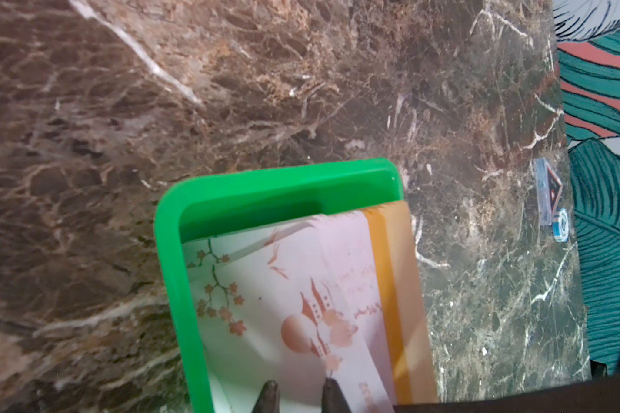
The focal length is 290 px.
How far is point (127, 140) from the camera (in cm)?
10.1
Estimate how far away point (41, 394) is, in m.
0.086
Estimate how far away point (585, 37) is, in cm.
43.0
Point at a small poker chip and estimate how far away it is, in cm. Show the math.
Location: (561, 223)
Opposite edges: (561, 209), (561, 242)
Apparent size = 242 - 209 = 33 px
Real size ≈ 3.9 cm
Depth = focal length · real size / apparent size = 290 · 3.9 / 33 = 34.3 cm
